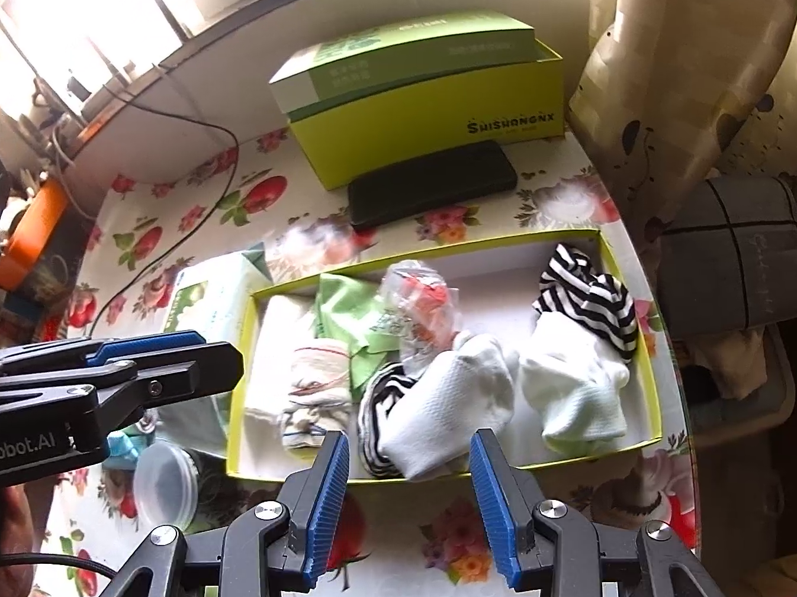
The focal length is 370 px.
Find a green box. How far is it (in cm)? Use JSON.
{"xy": [323, 76], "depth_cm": 25.1}
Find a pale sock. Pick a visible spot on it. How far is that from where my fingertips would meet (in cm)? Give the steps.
Where the fingertips would meet: pixel (409, 446), depth: about 12.9 cm
Pale sock: pixel (465, 391), depth: about 18.4 cm
Forward = object depth - fingertip depth = 18.4 - 12.9 = 5.5 cm
Right of the fingertips: about 2.9 cm
Down from the fingertips: about -1.3 cm
Straight-line distance = sqrt(forward^2 + right^2 + down^2) = sqrt(5.5^2 + 2.9^2 + (-1.3)^2) = 6.4 cm
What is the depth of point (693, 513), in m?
0.159
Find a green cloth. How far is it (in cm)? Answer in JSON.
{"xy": [349, 308], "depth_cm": 26.5}
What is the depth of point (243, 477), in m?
0.220
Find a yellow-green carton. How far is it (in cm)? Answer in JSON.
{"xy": [511, 102], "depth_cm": 28.9}
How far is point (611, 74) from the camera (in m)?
0.233
